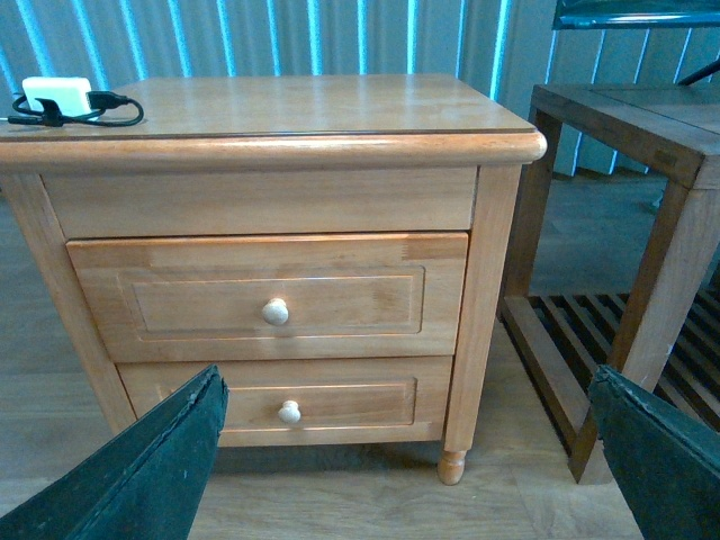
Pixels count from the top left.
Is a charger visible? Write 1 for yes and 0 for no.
1
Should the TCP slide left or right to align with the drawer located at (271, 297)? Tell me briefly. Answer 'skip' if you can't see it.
left
